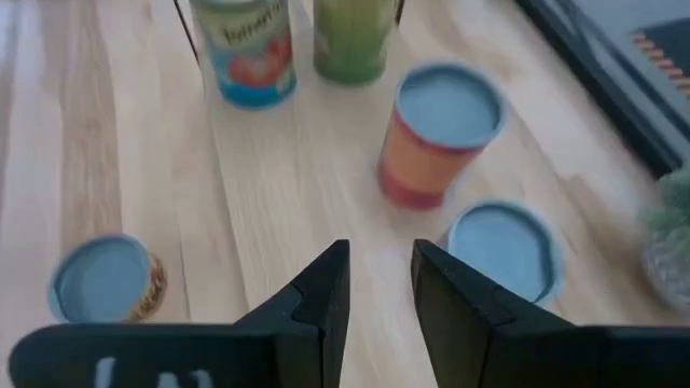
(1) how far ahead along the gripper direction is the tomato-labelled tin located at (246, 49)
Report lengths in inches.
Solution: 6.4 in
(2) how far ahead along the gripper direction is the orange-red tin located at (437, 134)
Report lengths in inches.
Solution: 3.9 in
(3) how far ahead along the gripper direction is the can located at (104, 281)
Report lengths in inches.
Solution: 4.2 in
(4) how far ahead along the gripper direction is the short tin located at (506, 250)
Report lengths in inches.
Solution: 3.0 in
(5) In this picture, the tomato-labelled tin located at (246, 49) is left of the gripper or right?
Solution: left
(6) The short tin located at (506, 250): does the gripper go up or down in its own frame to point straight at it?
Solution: down
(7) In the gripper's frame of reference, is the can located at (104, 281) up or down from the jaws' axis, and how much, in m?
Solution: 0.086 m down
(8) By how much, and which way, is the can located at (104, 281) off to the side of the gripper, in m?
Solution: 0.186 m left
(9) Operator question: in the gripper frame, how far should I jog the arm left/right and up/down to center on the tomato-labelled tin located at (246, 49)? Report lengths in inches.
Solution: 3.3 in left, then 2.6 in up
